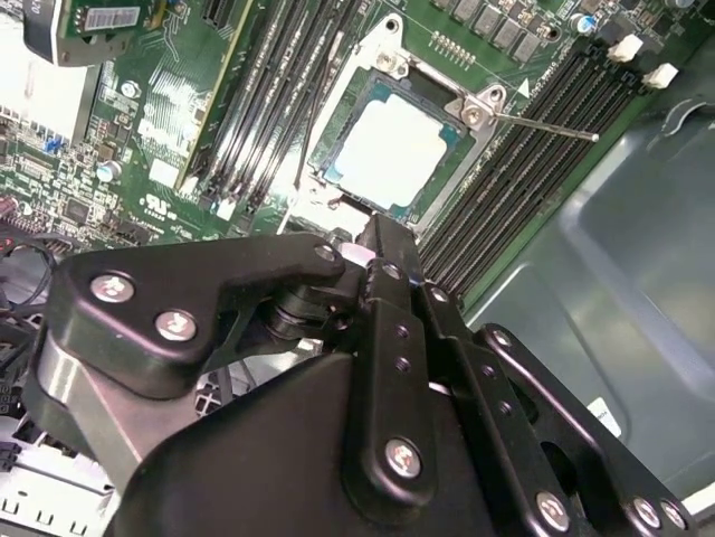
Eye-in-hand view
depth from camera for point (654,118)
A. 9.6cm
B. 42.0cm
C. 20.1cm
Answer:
C
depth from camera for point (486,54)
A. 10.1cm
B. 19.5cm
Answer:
B
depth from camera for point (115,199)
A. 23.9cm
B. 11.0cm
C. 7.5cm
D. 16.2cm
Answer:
A
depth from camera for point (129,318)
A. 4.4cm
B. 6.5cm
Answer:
B
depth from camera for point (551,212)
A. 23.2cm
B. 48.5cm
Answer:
A
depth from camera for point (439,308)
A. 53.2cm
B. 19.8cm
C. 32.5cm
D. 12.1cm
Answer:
D
